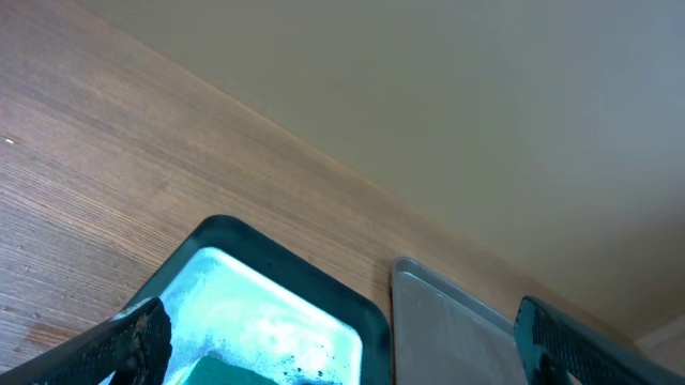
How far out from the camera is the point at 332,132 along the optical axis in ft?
2.04

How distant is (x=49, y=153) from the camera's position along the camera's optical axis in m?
0.29

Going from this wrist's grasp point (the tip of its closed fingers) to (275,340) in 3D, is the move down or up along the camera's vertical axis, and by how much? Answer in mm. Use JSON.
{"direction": "down", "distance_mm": 83}

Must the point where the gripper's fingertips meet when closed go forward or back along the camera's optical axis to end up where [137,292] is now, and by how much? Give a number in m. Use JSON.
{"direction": "forward", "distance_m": 0.140}

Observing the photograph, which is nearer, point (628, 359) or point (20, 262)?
point (628, 359)

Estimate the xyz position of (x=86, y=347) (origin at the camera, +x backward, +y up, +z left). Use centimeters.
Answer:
(-6.7, -3.0, 5.0)

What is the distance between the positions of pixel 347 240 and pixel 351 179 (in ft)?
0.58

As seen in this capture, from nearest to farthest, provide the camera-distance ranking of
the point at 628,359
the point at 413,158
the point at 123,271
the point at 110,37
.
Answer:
the point at 628,359 < the point at 123,271 < the point at 110,37 < the point at 413,158

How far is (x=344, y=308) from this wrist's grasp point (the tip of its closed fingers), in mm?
236

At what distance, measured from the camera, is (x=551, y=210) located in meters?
0.68

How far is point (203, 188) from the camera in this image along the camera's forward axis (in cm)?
36.8

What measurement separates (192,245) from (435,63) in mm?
459

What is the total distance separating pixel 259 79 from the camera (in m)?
0.58

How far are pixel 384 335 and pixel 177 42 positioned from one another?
0.54m

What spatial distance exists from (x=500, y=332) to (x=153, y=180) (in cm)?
49.7

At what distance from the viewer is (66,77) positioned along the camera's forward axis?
37.5 cm

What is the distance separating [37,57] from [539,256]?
2.905ft

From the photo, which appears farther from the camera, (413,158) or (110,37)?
(413,158)

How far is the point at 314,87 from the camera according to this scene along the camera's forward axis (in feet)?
1.91

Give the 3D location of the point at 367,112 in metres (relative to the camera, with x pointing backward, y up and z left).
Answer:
(-0.601, 0.139, -0.042)

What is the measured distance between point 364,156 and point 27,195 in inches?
18.93

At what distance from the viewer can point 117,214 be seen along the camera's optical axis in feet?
0.92

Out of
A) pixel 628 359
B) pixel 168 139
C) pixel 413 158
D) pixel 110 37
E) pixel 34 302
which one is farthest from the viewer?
pixel 413 158

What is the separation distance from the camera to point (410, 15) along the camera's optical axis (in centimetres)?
52.1

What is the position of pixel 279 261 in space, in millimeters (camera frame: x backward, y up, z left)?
(-312, -61, 57)

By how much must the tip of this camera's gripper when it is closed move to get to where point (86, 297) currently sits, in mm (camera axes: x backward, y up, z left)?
(-126, -34, 165)

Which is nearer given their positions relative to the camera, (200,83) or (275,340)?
(275,340)
